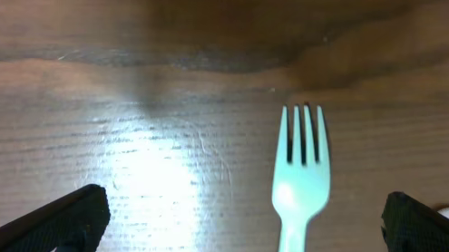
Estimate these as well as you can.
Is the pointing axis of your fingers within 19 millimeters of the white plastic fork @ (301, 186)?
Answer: Nope
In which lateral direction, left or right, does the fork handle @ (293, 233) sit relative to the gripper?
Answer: Right
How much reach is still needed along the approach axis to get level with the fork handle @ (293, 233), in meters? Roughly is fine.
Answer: 0.03 meters
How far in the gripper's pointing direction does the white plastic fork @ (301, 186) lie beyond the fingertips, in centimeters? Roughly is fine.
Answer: 3 centimeters
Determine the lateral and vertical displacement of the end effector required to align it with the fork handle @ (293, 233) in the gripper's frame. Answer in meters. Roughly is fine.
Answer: 0.03 meters right, 0.05 meters down
